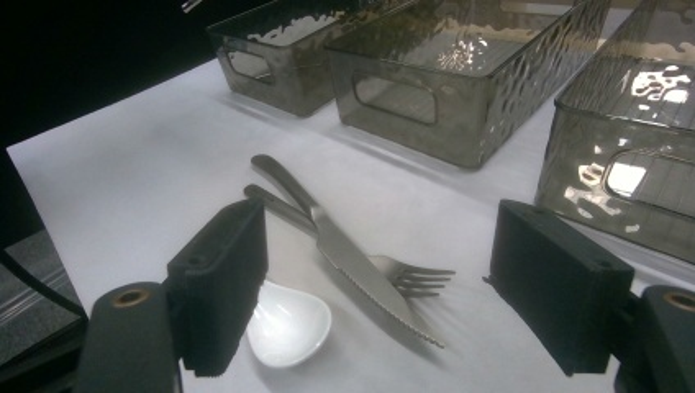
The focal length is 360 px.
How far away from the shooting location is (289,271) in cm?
23.2

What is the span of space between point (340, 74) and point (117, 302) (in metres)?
0.28

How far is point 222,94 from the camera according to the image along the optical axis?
0.45 m

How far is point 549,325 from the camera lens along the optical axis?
0.08 metres

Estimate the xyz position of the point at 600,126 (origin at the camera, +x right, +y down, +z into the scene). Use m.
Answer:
(0.127, -0.035, 0.177)

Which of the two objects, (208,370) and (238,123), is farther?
(238,123)

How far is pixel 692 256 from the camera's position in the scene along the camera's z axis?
0.605ft

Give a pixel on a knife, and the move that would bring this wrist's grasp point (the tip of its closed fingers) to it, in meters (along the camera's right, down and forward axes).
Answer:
(361, 266), offset (0.000, 0.036, 0.105)

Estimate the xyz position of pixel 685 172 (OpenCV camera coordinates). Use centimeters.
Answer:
(16.0, -1.1, 16.7)

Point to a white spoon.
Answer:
[287,323]

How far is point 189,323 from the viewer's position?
6.7 centimetres

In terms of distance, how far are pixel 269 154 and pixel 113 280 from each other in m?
0.16

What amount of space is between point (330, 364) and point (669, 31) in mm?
420

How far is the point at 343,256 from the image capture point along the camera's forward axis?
224 millimetres

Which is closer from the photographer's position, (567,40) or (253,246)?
(253,246)

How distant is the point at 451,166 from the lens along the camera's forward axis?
28.3 cm

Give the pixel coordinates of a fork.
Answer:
(415, 280)

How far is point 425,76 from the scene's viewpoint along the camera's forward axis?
248 mm

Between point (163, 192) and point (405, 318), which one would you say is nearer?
point (405, 318)

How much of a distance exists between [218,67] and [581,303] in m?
0.55
